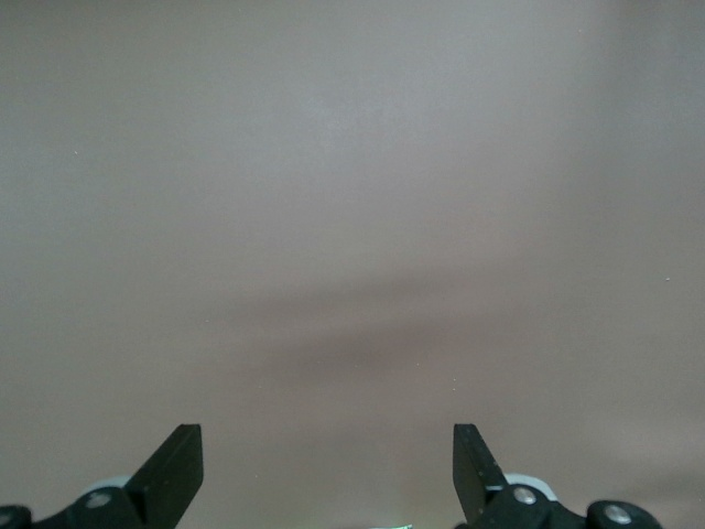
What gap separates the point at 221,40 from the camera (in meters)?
0.546

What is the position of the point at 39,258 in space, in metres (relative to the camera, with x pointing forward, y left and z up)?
(0.595, 0.446, 0.015)

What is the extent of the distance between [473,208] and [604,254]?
20.3 cm

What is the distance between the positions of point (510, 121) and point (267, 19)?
0.345 meters

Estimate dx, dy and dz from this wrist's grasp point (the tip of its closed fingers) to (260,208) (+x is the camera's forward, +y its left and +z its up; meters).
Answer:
(0.424, 0.121, 0.145)

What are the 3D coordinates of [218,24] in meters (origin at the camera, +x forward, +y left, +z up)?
(0.542, 0.176, 0.313)

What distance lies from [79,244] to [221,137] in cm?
25.2

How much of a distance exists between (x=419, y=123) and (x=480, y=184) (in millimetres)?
118

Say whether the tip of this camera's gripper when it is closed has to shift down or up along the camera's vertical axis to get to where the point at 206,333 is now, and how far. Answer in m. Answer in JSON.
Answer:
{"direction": "down", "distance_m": 0.031}

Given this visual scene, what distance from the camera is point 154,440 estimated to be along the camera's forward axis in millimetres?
651

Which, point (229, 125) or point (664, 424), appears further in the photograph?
point (664, 424)

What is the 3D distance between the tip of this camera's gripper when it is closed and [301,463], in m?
0.558

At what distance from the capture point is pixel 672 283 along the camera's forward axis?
61.8cm

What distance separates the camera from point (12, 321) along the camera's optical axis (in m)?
0.611

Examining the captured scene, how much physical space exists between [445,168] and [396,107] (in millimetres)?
105

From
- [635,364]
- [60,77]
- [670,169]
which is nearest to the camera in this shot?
[60,77]

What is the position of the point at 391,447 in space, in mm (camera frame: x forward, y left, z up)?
(660, -55, -277)

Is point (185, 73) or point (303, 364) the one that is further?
point (303, 364)

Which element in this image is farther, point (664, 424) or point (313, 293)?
point (664, 424)

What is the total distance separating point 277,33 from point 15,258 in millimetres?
476

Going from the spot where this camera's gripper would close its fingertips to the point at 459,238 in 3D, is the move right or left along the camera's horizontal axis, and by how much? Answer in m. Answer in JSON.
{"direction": "right", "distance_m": 0.157}

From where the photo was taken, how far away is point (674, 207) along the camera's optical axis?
1.958 ft

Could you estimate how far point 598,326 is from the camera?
2.063ft

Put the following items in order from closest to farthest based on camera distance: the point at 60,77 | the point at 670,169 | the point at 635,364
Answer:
the point at 60,77 < the point at 670,169 < the point at 635,364

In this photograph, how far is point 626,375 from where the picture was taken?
64.4cm

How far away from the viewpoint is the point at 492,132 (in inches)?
22.59

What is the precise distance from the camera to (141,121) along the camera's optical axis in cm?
56.3
